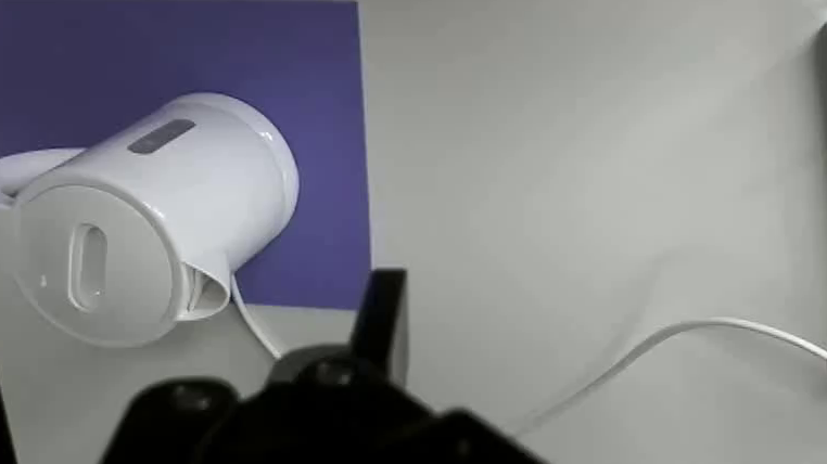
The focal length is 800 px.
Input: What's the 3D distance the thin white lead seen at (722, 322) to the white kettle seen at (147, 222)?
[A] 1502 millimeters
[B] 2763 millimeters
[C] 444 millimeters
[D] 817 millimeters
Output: [C]
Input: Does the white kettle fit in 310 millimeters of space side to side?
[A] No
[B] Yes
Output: [B]
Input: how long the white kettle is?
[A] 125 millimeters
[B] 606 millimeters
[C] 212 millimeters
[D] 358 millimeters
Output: [C]
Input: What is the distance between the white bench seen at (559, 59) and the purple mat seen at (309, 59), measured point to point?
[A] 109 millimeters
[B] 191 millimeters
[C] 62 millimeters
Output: [B]
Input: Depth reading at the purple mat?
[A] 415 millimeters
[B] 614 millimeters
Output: [B]
